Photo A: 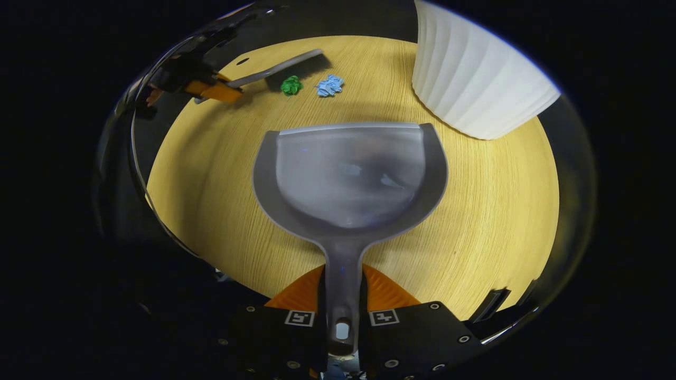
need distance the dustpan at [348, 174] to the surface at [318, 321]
about 15.9 centimeters
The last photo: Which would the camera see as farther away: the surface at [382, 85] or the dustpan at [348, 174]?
the surface at [382, 85]
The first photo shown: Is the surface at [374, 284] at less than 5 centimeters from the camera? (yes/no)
no
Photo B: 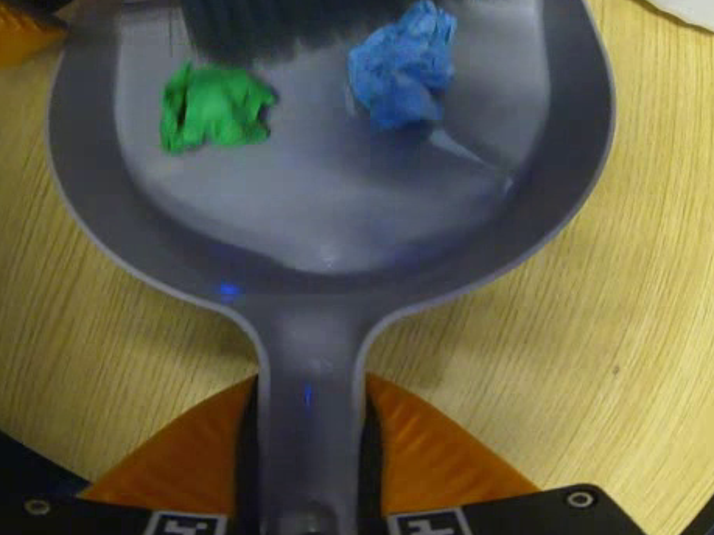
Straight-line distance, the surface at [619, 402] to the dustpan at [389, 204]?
about 14.0 centimeters
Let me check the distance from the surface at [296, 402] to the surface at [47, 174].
about 17.4 centimeters
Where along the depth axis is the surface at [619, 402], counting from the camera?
about 18.9 centimeters
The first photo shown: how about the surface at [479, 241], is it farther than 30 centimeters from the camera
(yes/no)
no
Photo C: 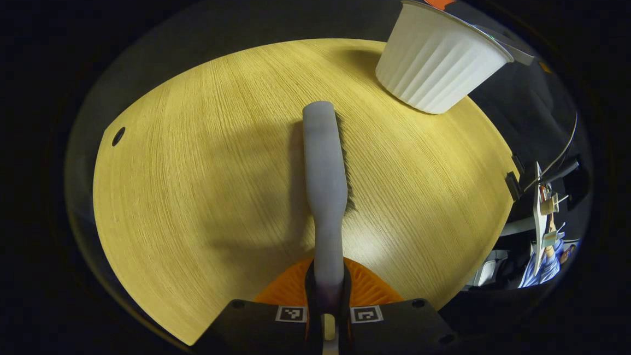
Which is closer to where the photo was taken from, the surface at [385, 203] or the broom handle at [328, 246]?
the broom handle at [328, 246]
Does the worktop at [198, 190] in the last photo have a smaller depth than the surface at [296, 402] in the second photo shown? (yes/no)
no
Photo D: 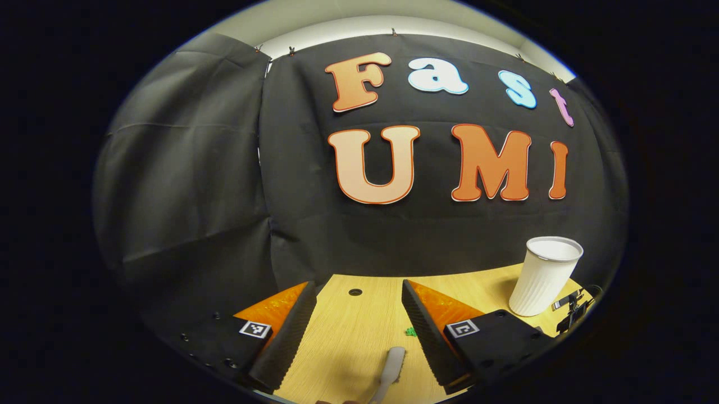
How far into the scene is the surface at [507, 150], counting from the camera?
about 52.1 centimeters
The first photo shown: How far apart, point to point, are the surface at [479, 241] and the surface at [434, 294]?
about 9.8 centimeters
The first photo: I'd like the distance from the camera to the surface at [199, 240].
about 22.4 centimeters
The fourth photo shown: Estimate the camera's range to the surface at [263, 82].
about 63.5 centimeters
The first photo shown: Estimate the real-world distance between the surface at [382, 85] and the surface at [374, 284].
about 30.2 centimeters
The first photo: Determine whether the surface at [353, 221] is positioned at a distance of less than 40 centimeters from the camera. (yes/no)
yes
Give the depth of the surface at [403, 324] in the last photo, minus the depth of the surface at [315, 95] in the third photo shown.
24.2 centimeters
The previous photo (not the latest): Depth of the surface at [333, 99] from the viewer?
about 20.4 centimeters
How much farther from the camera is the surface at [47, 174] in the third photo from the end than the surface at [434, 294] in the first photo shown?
4.6 centimeters
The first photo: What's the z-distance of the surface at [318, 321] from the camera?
about 6.4 centimeters
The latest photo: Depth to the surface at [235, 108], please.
about 50.0 centimeters
